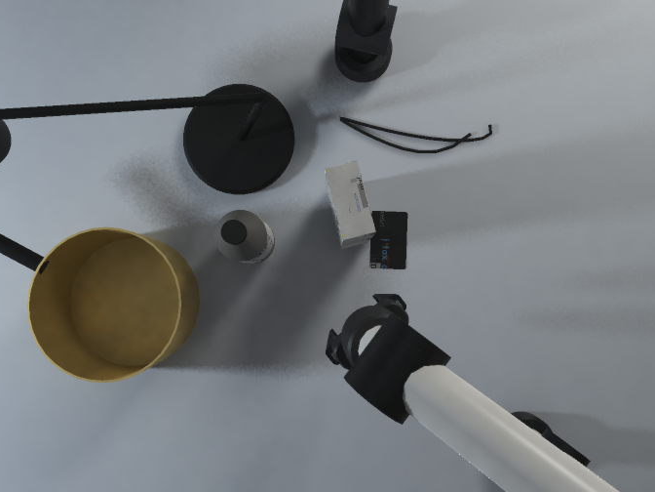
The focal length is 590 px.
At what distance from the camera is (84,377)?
0.76m

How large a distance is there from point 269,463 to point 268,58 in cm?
60.3

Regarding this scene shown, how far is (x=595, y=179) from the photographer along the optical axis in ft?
2.87

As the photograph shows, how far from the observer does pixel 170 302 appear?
86.9 cm

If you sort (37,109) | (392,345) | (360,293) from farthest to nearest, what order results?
1. (360,293)
2. (37,109)
3. (392,345)

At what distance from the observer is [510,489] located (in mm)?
400

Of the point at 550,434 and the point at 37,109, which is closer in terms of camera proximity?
the point at 37,109

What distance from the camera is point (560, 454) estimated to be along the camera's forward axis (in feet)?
1.31

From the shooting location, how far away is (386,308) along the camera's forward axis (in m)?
0.60

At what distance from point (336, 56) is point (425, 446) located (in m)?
0.58

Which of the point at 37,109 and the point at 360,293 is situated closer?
the point at 37,109

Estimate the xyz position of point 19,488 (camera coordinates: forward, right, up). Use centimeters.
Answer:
(85.9, -44.9, -35.3)

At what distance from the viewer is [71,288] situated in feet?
2.86

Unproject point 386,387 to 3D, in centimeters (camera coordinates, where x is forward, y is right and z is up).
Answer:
(44.5, 4.5, -10.7)

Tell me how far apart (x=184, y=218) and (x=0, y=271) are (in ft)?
0.94

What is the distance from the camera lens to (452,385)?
0.44 m

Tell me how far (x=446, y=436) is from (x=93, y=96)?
0.74 m
